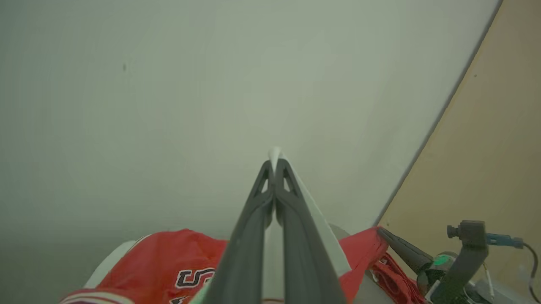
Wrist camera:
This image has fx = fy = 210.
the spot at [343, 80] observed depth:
618 mm
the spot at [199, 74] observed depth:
402 mm
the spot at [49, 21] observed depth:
261 mm
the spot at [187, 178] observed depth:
465 mm
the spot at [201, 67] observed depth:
400 mm
